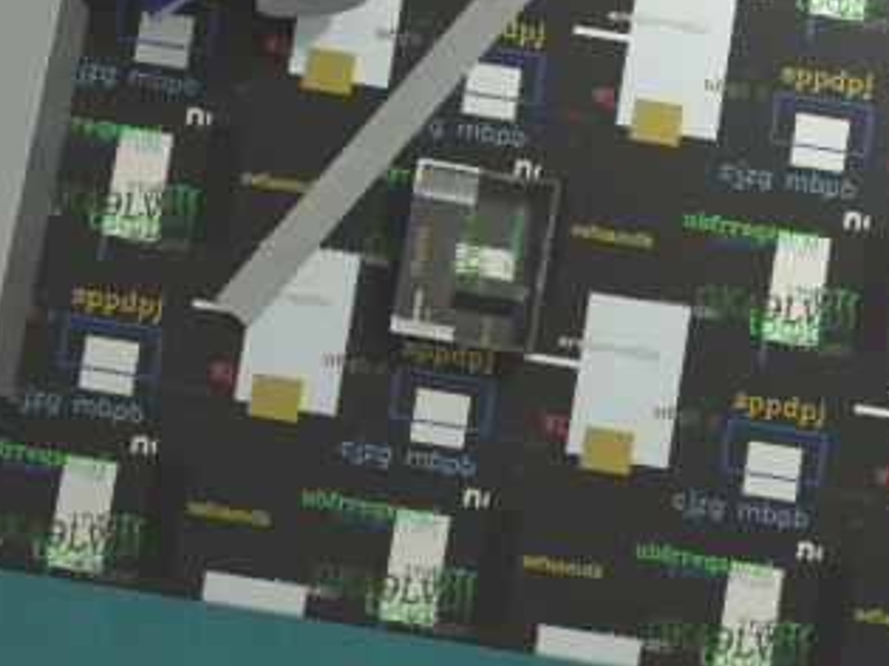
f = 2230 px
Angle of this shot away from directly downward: 6 deg
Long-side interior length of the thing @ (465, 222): 8.6cm
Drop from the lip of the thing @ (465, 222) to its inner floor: 1.1cm
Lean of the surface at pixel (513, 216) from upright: 90 deg
